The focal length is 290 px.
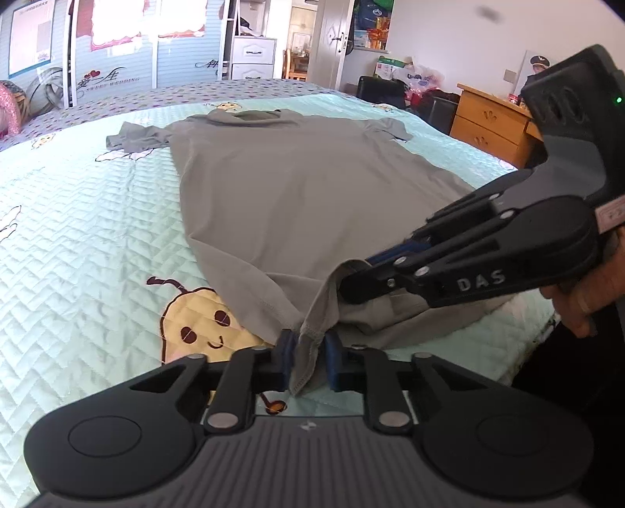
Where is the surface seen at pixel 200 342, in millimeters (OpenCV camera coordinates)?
(-66, 48, 168)

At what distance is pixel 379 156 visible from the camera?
470 millimetres

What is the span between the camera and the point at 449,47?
1.546m

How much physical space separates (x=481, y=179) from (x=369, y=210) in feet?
1.245

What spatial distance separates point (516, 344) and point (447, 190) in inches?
10.94

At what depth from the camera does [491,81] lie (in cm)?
139.1

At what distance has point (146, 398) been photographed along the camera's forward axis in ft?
0.201

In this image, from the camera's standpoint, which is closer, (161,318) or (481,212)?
(481,212)

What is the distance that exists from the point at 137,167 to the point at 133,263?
0.769 feet

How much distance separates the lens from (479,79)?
1464 mm

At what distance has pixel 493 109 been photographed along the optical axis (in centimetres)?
108.3

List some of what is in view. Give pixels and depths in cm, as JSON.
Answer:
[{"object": "grey T-shirt", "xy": [296, 183], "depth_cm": 33.5}, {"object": "quilted bedspread", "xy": [90, 234], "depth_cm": 23.6}, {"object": "wooden dresser", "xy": [492, 125], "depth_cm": 112.6}]

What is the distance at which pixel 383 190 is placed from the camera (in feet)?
1.165

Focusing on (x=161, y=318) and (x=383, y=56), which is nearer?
(x=161, y=318)

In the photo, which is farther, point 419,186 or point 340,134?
point 340,134

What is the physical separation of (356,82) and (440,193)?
2.607m

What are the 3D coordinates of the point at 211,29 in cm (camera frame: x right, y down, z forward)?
(-75.9, -187.3, 164.4)

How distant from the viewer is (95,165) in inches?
14.38
